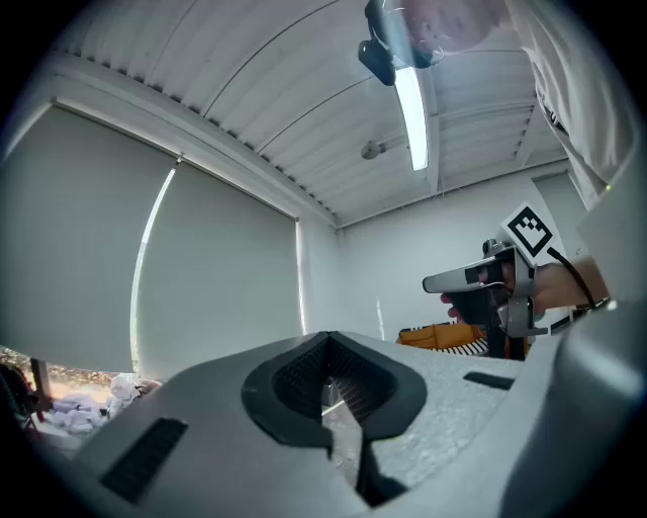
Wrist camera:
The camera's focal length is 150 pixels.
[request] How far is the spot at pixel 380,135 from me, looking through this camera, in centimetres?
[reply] That's 150.5 cm.
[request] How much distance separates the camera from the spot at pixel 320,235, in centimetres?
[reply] Approximately 267.9 cm.
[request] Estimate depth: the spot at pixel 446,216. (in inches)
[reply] Looks like 90.1 in.
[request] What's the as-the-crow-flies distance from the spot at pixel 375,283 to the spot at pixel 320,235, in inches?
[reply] Looks like 52.6 in.
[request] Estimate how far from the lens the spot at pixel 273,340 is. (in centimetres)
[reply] 156.1 cm.
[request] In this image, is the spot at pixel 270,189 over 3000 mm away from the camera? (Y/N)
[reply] N
